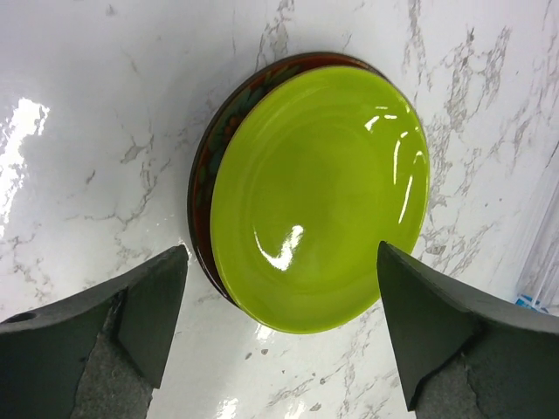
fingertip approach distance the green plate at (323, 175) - 6.8 cm.
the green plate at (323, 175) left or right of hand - Right.
